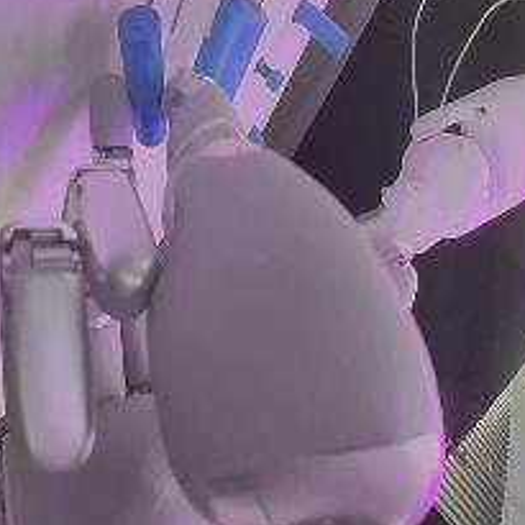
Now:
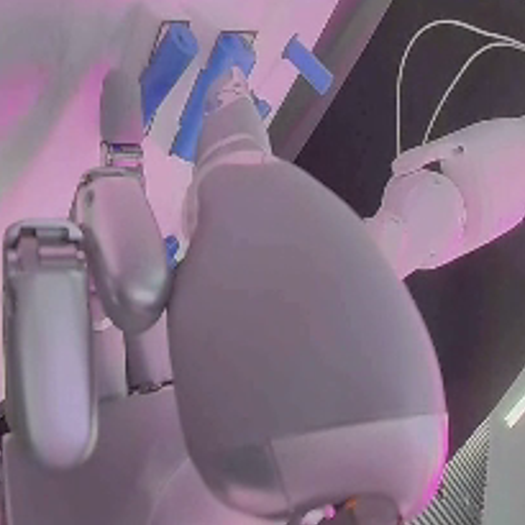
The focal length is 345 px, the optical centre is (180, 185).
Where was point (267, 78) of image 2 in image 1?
[277, 43]
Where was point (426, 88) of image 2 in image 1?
[443, 46]
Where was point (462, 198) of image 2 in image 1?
[486, 161]
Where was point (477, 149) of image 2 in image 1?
[499, 109]
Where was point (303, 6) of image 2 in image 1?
out of view
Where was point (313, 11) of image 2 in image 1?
out of view
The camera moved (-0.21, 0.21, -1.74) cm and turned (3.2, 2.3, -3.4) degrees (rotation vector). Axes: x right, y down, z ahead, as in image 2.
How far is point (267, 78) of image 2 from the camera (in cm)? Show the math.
Match in image 1: (277, 43)
Lens distortion: too large to triangulate
Estimated depth ≈ 28.4 cm
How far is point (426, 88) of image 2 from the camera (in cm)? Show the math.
Match in image 1: (443, 46)
Lens distortion: too large to triangulate
Estimated depth ≈ 59.9 cm
